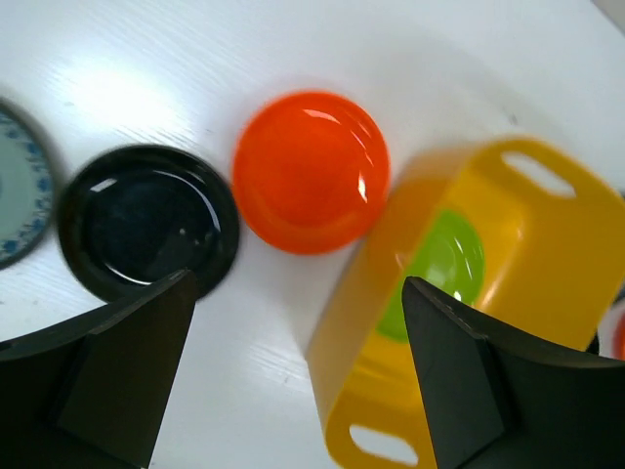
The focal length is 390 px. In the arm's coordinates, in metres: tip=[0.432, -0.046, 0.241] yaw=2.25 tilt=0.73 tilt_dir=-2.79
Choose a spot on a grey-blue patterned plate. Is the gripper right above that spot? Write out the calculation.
Grey-blue patterned plate: pixel (26, 188)
Spot straight below the gripper: (243, 211)
Error right in the picture ~ -0.175 m
Error up in the picture ~ 0.025 m
Picture right, in the arm's axes = (cos(yaw), sin(yaw)) = (cos(2.25), sin(2.25)) = (-0.628, 0.778)
Picture up, in the arm's axes = (-sin(yaw), cos(yaw)) = (-0.778, -0.628)
Move = error right * picture right + error up * picture up = -0.175 * (-0.628, 0.778) + 0.025 * (-0.778, -0.628) = (0.090, -0.152) m
Goal = tip + move = (0.432, -0.046) + (0.090, -0.152) = (0.522, -0.198) m
Distance to move = sqrt(0.090**2 + (-0.152)**2) = 0.177 m
Lined up (within 0.02 m)? 0.177 >= 0.02, so no
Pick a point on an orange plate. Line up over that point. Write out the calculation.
Orange plate: pixel (311, 166)
Spot straight below the gripper: (243, 211)
Error right in the picture ~ 0.065 m
Error up in the picture ~ 0.041 m
Picture right, in the arm's axes = (cos(yaw), sin(yaw)) = (cos(2.25), sin(2.25)) = (-0.628, 0.778)
Picture up, in the arm's axes = (-sin(yaw), cos(yaw)) = (-0.778, -0.628)
Move = error right * picture right + error up * picture up = 0.065 * (-0.628, 0.778) + 0.041 * (-0.778, -0.628) = (-0.073, 0.025) m
Goal = tip + move = (0.432, -0.046) + (-0.073, 0.025) = (0.359, -0.021) m
Distance to move = sqrt((-0.073)**2 + 0.025**2) = 0.077 m
Lined up to begin with (within 0.02 m)? 0.077 >= 0.02, so no
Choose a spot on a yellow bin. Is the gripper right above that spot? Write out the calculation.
Yellow bin: pixel (532, 254)
Spot straight below the gripper: (243, 211)
Error right in the picture ~ 0.321 m
Error up in the picture ~ -0.058 m
Picture right, in the arm's axes = (cos(yaw), sin(yaw)) = (cos(2.25), sin(2.25)) = (-0.628, 0.778)
Picture up, in the arm's axes = (-sin(yaw), cos(yaw)) = (-0.778, -0.628)
Move = error right * picture right + error up * picture up = 0.321 * (-0.628, 0.778) + (-0.058) * (-0.778, -0.628) = (-0.156, 0.286) m
Goal = tip + move = (0.432, -0.046) + (-0.156, 0.286) = (0.276, 0.240) m
Distance to move = sqrt((-0.156)**2 + 0.286**2) = 0.326 m
Lined up (within 0.02 m)? 0.326 >= 0.02, so no
